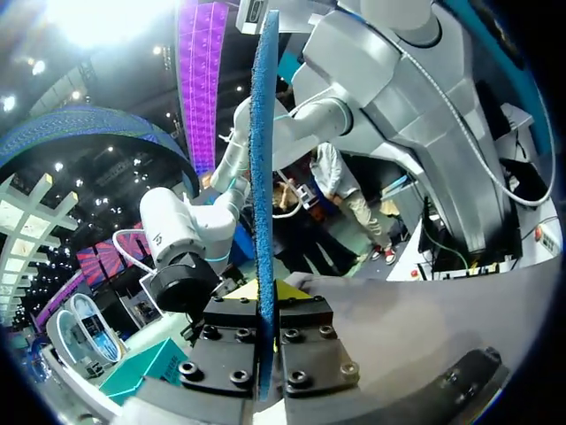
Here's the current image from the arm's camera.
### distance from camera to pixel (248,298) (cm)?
The depth is 8.7 centimeters.

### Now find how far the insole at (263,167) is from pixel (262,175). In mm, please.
Close to 3 millimeters.

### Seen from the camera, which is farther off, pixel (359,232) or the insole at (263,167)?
That's pixel (359,232).

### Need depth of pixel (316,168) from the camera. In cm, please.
Roughly 201.8 centimeters from the viewpoint.

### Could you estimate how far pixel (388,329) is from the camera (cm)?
About 23.9 centimeters.

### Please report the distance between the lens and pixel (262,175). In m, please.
Around 0.073 meters.

